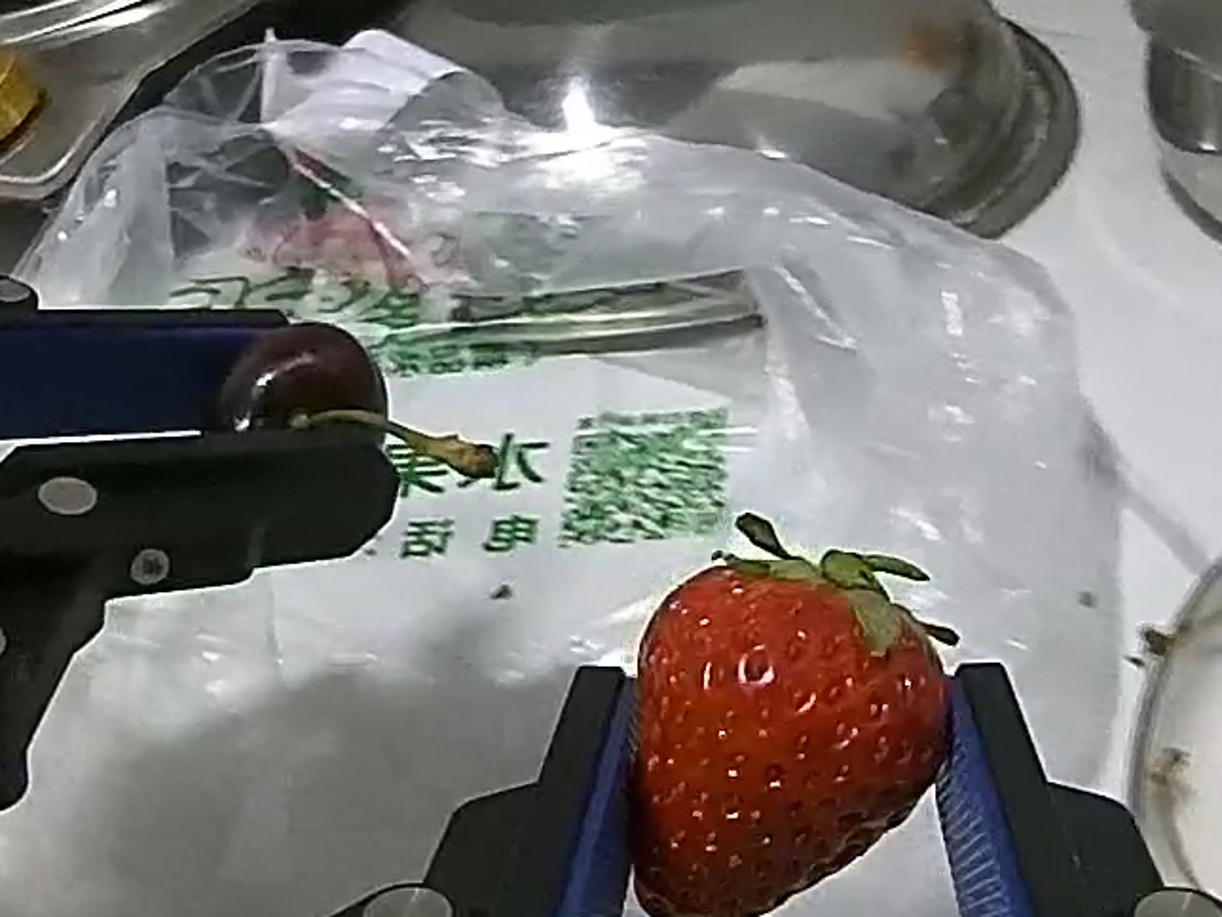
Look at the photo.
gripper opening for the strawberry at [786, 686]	1.2 inches
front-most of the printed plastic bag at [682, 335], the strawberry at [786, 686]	the strawberry
